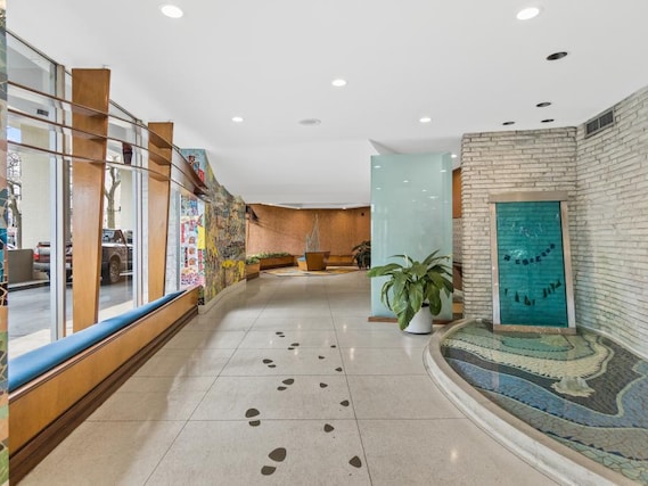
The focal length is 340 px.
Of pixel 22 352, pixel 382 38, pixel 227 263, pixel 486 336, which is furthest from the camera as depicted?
pixel 227 263

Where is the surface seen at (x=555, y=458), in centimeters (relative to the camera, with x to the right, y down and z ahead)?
(142, 132, 209)

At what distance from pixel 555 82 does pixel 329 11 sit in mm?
2762

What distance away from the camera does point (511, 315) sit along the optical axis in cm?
510

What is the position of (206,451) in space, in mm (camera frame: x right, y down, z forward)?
(-789, 1399, 2268)

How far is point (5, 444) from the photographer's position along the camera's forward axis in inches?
64.1

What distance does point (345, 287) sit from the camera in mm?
9928

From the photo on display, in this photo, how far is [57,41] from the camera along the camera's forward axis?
2859mm

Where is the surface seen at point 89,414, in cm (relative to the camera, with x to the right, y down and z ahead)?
(-190, 139, 272)

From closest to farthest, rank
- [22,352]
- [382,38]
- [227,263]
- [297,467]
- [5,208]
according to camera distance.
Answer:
[5,208] → [297,467] → [382,38] → [22,352] → [227,263]

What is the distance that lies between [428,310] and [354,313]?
1727 mm

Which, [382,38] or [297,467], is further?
[382,38]

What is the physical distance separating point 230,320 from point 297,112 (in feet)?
11.8

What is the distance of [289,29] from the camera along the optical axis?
274 centimetres

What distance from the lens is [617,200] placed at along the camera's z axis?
439 centimetres

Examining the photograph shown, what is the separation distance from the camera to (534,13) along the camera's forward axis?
8.40 feet

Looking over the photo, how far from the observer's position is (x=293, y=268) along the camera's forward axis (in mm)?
16394

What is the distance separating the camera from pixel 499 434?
2.45 metres

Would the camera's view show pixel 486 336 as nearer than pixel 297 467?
No

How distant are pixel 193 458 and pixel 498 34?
3.93 metres

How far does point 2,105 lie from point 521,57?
153 inches

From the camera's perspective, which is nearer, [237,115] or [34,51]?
[34,51]

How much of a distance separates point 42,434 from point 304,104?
397 centimetres
